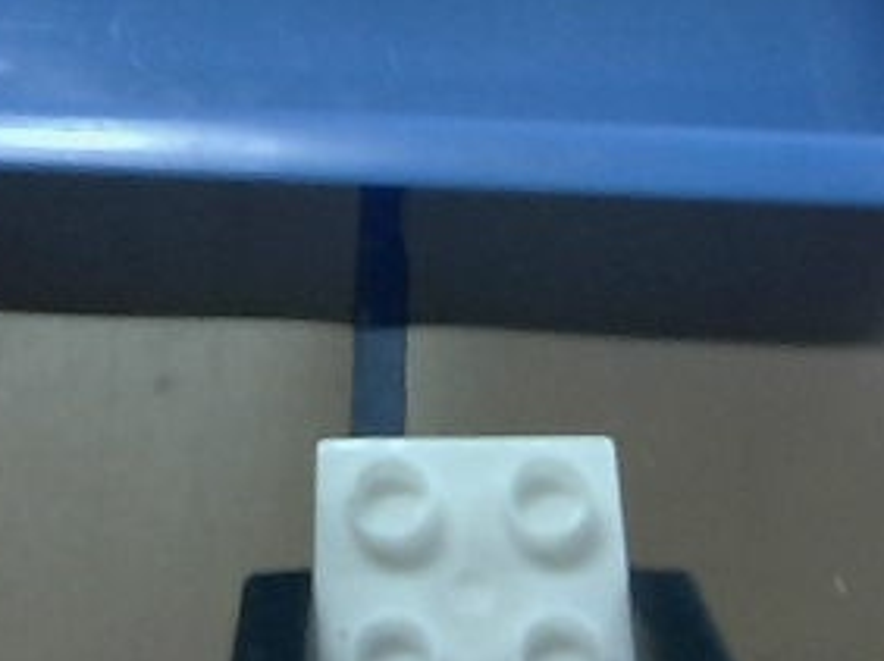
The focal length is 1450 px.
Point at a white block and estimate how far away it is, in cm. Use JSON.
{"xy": [468, 556], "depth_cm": 14.0}
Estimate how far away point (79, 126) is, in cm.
26.1
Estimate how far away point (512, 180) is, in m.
0.259
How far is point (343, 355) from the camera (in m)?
0.274
